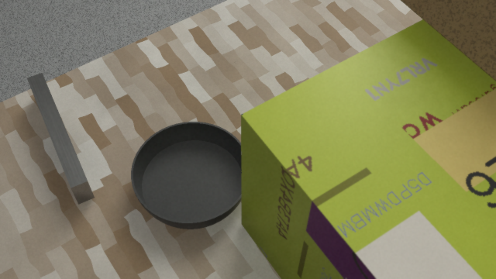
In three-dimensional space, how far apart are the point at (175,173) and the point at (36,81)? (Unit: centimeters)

9.9

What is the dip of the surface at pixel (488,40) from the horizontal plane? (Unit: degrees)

61

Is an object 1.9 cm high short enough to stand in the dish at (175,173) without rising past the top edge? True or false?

False

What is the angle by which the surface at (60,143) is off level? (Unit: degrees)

0

